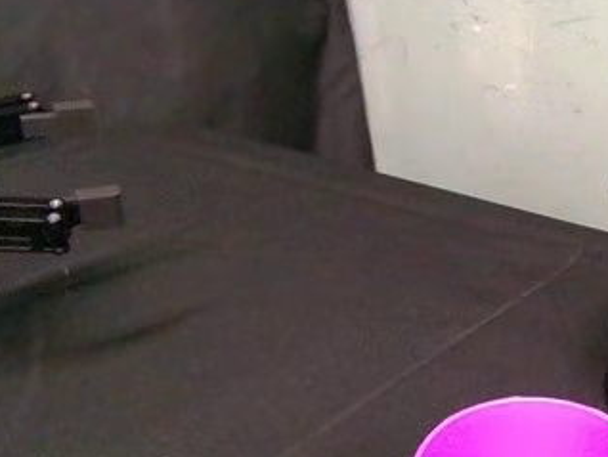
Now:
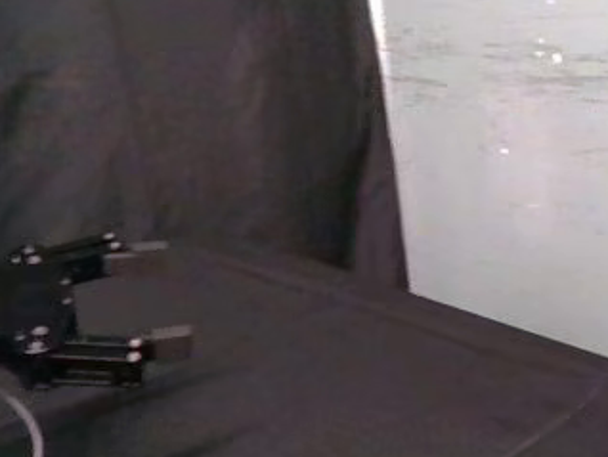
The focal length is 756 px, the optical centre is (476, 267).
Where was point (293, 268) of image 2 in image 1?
[253, 153]
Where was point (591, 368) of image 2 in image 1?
[568, 237]
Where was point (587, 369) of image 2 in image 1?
[564, 239]
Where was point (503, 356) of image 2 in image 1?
[475, 229]
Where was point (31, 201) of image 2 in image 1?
out of view
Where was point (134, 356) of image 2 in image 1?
[54, 217]
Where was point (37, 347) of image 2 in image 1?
out of view
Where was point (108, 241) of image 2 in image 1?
[25, 101]
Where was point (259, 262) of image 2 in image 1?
[216, 149]
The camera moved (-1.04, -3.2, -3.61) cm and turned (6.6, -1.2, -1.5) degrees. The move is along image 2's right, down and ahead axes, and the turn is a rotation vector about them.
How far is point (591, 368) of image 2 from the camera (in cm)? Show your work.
In image 1: (568, 237)
Lens distortion: small
With the camera's turn undone = (568, 237) rotated by (-6.6, 1.2, 1.5) degrees = (584, 327)
Shift in y = 327 - 368 = -41 px
Pixels from centre = 327 - 267 = 60 px
Depth = (focal length * move down - pixels from centre * move ahead) / shift = (756 * (-3.2) - 60 * (-3.61)) / (-41) = (-2419.2 - (-216.6)) / (-41) = -2202.6 / (-41) = 53.7 cm
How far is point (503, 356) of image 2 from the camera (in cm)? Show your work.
In image 1: (475, 229)
Lens distortion: small
With the camera's turn undone = (475, 229) rotated by (-6.6, 1.2, 1.5) degrees = (491, 316)
Shift in y = 316 - 356 = -40 px
Pixels from centre = 316 - 267 = 49 px
Depth = (focal length * move down - pixels from centre * move ahead) / shift = (756 * (-3.2) - 49 * (-3.61)) / (-40) = (-2419.2 - (-176.89)) / (-40) = -2242.31 / (-40) = 56.1 cm
